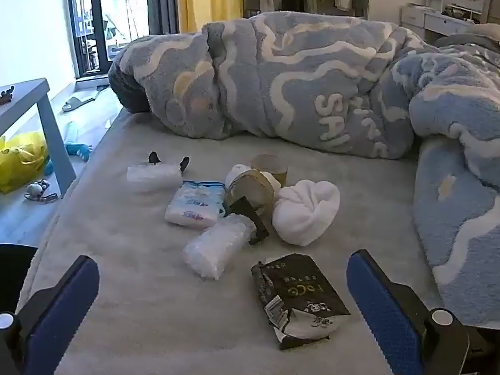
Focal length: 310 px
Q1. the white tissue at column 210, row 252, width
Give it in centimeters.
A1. 3.2 centimeters

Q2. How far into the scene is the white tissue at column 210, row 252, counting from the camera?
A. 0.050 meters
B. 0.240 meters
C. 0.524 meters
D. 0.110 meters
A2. B. 0.240 meters

